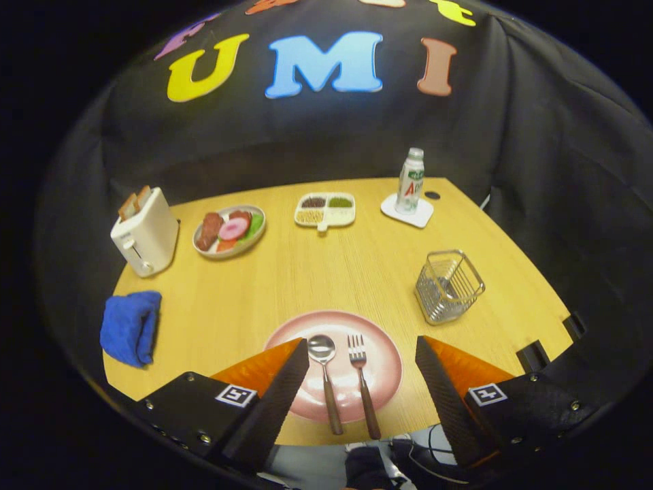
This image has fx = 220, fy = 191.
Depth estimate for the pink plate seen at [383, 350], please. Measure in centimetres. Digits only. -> 26.4
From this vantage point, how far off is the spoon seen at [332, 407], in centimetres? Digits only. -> 20.0
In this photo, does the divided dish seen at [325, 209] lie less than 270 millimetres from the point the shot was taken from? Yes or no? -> no
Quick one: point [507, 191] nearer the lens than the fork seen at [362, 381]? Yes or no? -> no
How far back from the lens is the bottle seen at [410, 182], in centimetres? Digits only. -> 52.3
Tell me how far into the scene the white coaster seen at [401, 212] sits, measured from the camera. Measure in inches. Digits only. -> 22.3
